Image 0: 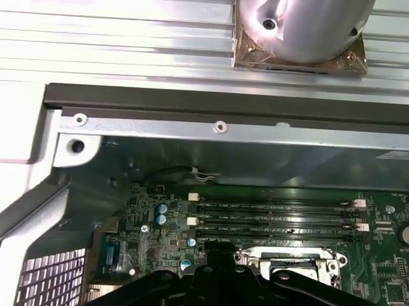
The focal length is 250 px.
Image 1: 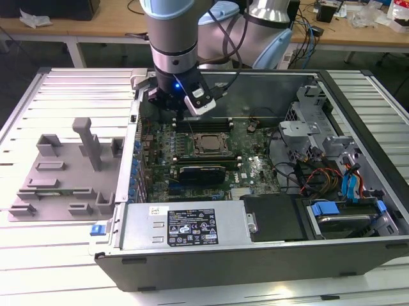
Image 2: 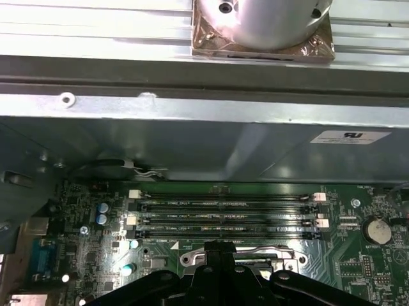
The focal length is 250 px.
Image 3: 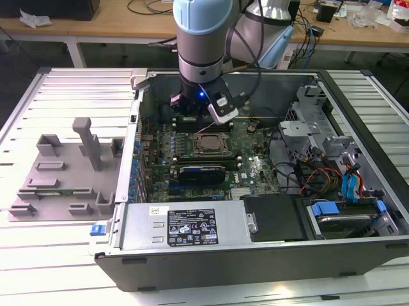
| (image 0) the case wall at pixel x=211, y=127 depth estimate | 9 centimeters. |
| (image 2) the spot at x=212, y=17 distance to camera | 27 centimeters. |
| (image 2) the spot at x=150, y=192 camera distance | 22 centimeters. |
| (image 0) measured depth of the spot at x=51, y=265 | 14 centimeters. |
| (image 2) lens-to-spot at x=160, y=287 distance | 10 centimeters. |
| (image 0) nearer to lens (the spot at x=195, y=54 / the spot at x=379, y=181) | The spot at x=379, y=181. |
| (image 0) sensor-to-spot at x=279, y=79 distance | 30 centimeters. |
